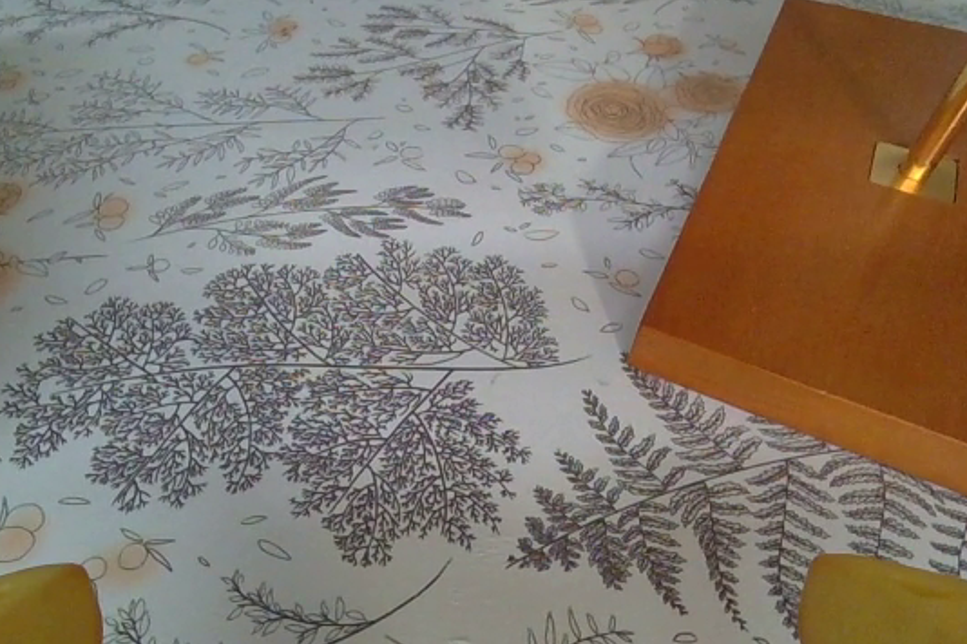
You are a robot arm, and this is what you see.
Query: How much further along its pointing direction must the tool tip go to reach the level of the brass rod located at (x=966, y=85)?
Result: 14.4 cm
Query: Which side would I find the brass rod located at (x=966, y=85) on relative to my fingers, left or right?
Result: right
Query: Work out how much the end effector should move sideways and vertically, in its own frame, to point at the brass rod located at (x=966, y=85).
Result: right 15.3 cm / up 5.0 cm
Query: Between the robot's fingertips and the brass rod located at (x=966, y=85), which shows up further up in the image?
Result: the brass rod located at (x=966, y=85)
